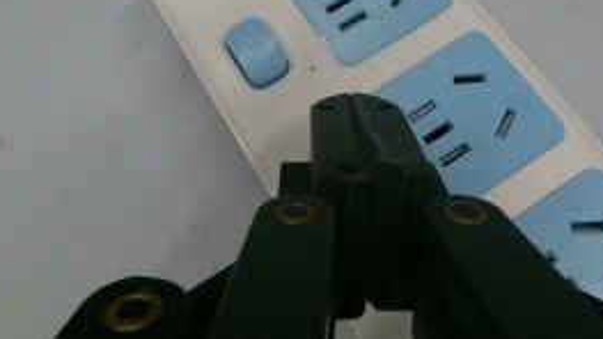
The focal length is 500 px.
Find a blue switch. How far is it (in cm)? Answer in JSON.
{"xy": [253, 46], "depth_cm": 12.6}
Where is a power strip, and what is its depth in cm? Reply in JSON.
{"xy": [315, 5], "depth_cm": 13.1}
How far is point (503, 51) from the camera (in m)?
0.125
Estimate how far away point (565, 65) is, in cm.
15.5
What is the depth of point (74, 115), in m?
0.158
